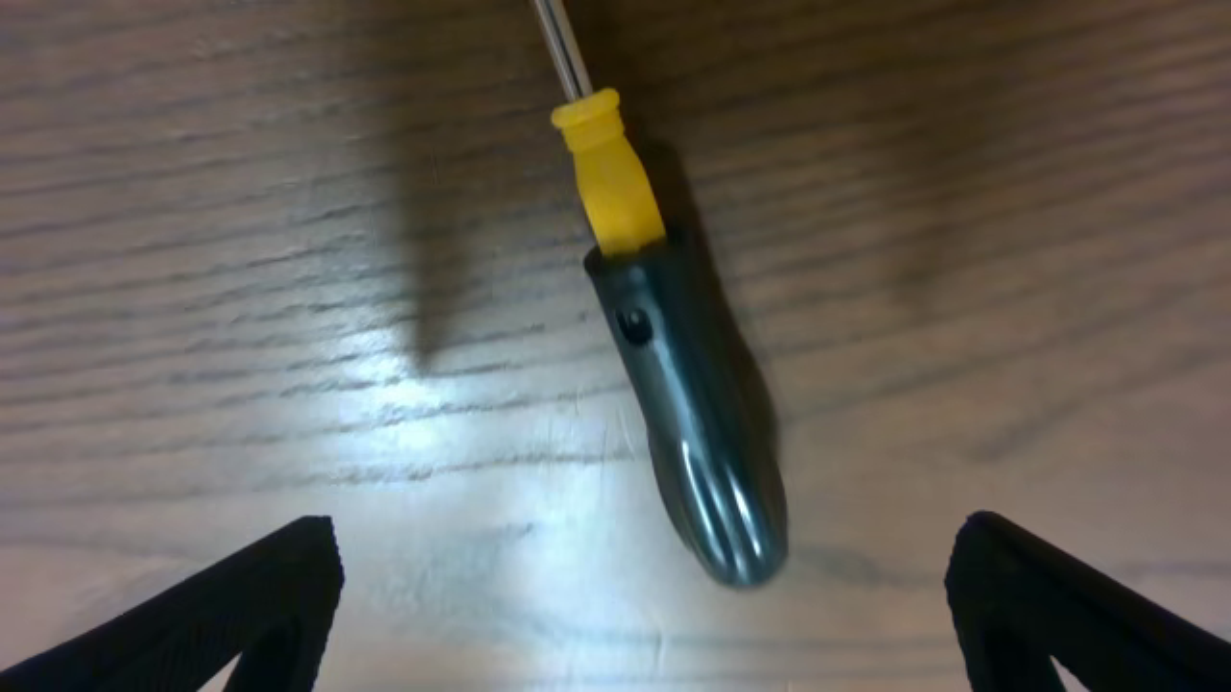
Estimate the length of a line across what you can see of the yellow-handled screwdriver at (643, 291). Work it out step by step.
Physical span ≈ 1.6 cm
Edges: (602, 306), (697, 274)
Apparent span = √((697 - 602)² + (306 - 274)²) = 100 px
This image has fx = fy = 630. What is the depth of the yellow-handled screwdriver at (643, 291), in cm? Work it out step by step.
Depth = focal length × physical span / apparent span = 630 × 1.6 / 100 = 10.1 cm
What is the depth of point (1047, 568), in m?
0.076
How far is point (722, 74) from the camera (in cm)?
10.0
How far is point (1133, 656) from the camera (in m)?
0.063
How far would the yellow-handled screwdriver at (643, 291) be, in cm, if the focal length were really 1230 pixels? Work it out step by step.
Depth = focal length × physical span / apparent span = 1230 × 1.6 / 100 = 19.7 cm
